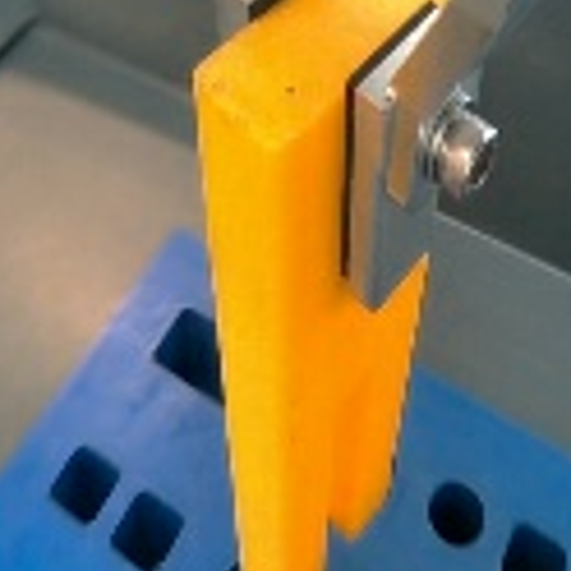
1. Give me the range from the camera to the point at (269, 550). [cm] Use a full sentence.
The range from the camera to the point at (269, 550) is 19.8 centimeters.
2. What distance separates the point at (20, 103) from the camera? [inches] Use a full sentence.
The range from the camera to the point at (20, 103) is 19.6 inches.
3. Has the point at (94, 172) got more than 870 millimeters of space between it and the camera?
no
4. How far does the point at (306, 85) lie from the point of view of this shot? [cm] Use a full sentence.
The point at (306, 85) appears at a camera distance of 11.8 centimeters.
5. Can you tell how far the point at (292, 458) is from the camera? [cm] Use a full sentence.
From the viewpoint of this photo, the point at (292, 458) is 17.0 centimeters away.
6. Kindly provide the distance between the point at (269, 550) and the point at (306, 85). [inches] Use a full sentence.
The Euclidean distance from the point at (269, 550) to the point at (306, 85) measures 4.5 inches.
